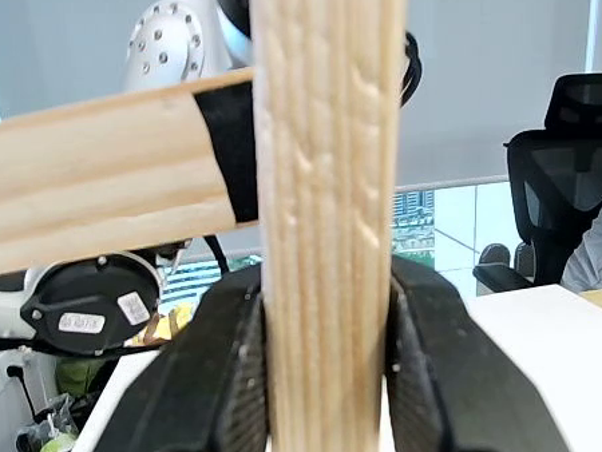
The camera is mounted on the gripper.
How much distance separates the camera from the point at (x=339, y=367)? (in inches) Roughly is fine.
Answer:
3 in
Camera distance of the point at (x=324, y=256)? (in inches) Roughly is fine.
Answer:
3 in
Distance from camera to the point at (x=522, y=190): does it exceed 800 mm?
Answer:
yes
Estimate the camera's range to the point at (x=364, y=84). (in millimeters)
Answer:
67 mm
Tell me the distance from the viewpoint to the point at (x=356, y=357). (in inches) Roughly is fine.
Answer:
3 in
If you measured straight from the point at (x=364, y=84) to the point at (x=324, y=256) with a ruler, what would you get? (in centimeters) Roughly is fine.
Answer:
3 cm
